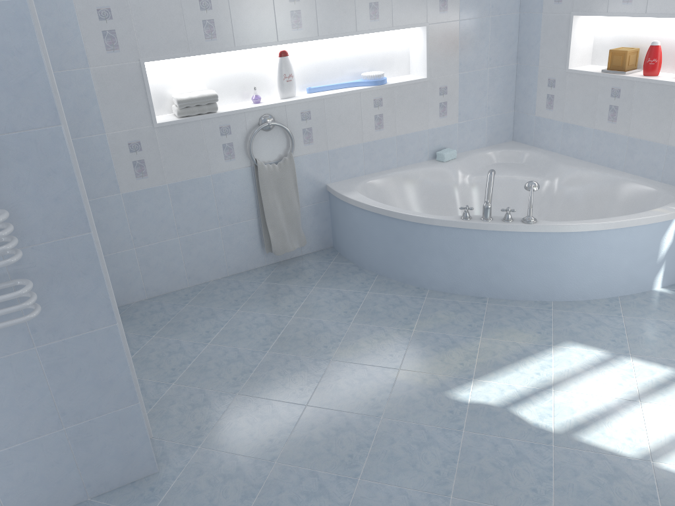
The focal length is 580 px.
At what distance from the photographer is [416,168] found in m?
3.94

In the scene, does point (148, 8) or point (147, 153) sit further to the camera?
point (147, 153)

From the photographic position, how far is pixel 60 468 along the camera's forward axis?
6.69 feet

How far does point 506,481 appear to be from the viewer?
6.79 ft

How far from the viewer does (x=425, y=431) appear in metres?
2.32

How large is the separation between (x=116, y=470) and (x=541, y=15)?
3592 mm

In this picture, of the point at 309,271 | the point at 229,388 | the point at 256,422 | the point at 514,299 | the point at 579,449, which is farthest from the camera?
the point at 309,271

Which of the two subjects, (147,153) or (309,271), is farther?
(309,271)

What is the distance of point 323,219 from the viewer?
3.85 metres

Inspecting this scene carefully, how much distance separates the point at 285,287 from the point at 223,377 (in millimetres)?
868

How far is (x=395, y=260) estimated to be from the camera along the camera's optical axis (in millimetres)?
3407

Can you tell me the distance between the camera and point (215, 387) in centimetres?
268

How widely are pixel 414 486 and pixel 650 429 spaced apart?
95 centimetres

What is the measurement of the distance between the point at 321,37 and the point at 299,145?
638 millimetres

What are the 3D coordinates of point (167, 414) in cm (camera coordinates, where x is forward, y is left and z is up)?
(253, 73, -70)

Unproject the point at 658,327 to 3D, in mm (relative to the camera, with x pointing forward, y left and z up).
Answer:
(2841, -1562, -360)

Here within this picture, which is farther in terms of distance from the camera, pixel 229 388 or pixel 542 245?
pixel 542 245

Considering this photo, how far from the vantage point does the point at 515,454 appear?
2.18 meters

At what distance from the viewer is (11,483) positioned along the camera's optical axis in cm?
198

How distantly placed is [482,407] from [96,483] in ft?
4.98

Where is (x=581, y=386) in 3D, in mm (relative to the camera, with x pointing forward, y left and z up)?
(2494, -1042, -569)

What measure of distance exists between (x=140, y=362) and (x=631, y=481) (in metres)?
2.19

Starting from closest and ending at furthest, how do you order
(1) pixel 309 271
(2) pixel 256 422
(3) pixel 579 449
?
(3) pixel 579 449
(2) pixel 256 422
(1) pixel 309 271
